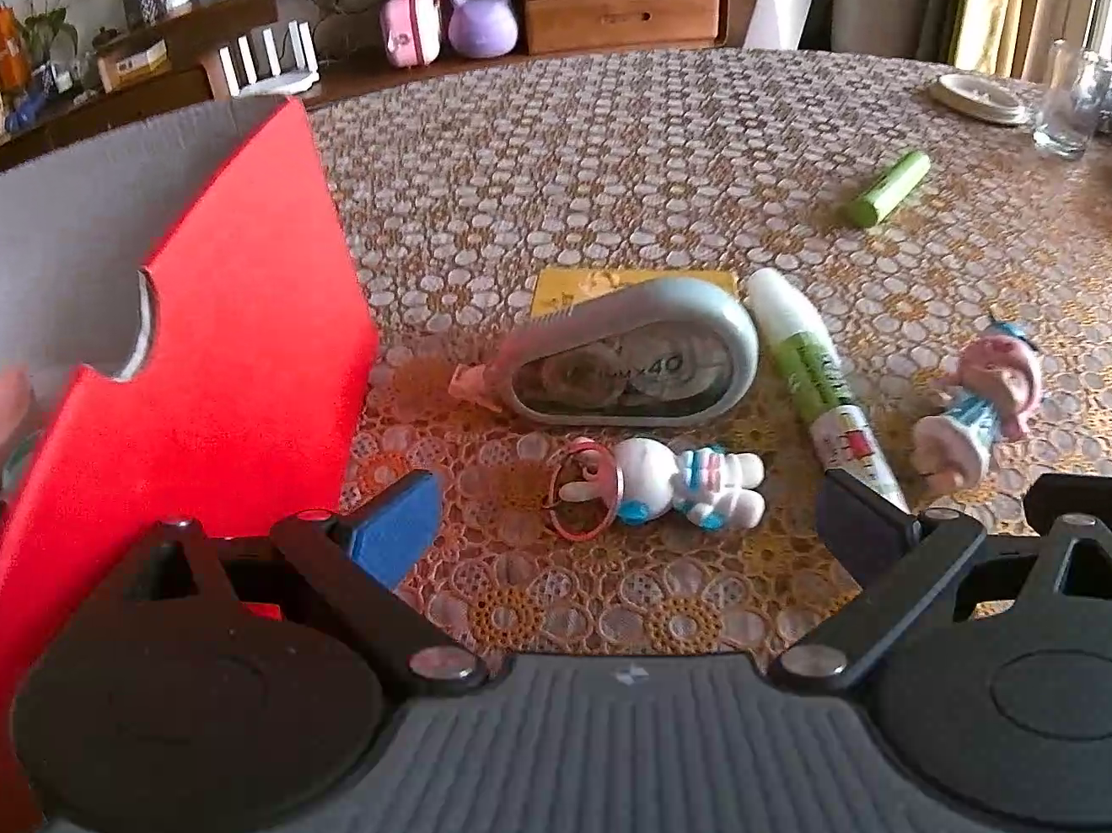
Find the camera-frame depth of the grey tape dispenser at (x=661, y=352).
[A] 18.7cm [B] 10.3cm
A
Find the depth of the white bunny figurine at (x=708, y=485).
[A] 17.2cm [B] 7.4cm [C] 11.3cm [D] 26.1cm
A
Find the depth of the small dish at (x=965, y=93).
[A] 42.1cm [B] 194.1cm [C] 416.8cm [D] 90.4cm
A
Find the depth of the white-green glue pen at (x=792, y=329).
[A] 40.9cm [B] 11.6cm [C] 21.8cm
C
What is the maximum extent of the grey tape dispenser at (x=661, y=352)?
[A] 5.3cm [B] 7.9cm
B
